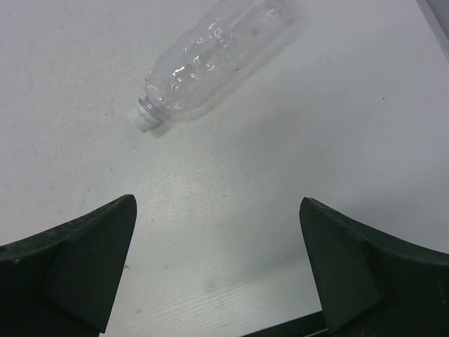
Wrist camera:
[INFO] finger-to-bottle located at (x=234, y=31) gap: 0.224 meters
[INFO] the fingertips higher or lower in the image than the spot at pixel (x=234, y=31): lower
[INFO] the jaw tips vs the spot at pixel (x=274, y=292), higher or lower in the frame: higher
